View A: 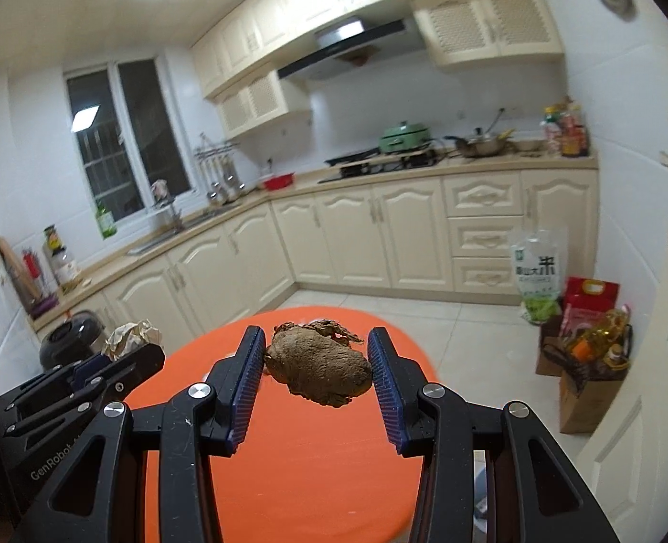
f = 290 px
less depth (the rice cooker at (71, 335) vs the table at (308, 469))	The table
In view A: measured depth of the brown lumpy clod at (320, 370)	0.1 metres
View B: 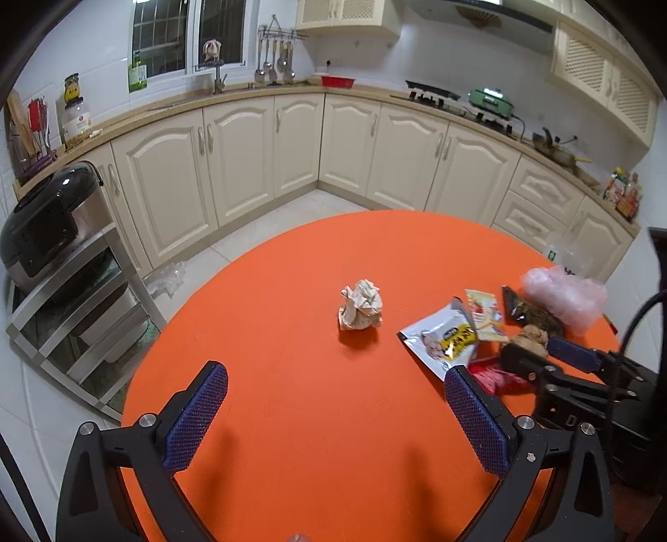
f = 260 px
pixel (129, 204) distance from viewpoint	0.7 metres
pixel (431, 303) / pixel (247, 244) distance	1.0 metres
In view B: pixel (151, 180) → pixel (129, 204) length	0.1 metres
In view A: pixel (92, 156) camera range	1.4 metres
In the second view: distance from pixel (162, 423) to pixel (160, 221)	1.0 metres
